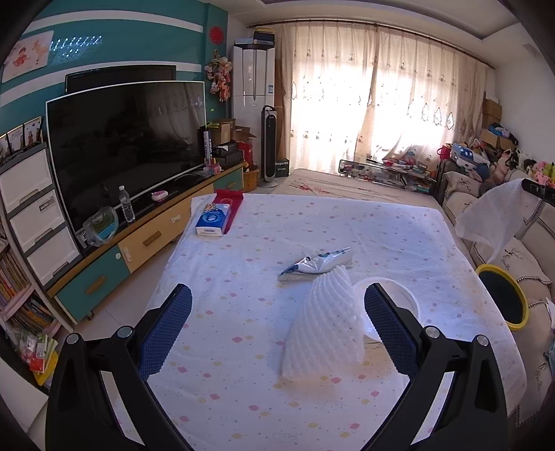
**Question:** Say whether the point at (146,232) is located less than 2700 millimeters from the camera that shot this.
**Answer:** Yes

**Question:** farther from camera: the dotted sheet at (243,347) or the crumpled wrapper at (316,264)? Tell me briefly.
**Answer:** The crumpled wrapper is deeper.

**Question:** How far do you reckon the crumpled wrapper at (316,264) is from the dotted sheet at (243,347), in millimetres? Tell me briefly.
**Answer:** Roughly 159 millimeters.

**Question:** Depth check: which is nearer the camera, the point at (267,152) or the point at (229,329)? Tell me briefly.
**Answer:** It looks like the point at (229,329) is nearer.

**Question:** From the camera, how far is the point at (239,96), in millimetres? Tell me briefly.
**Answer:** Its depth is about 2136 millimeters.

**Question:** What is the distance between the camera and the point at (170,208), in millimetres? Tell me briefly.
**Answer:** 1339 millimeters or so.

